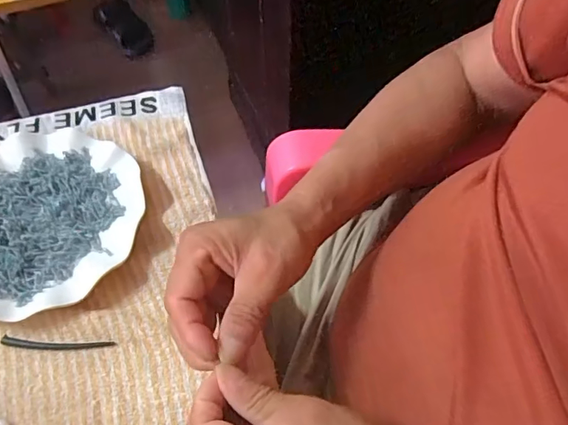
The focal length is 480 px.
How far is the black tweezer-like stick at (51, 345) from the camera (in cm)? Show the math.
Opposite edges: (0, 341), (112, 347)
Physical size ≈ 8.6 cm
Size in the image = sqrt((112 - 0)^2 + (347 - 341)^2) = 112 px
Depth = focal length * physical size / size in the image = 480 * 8.6 / 112 = 36.9 cm
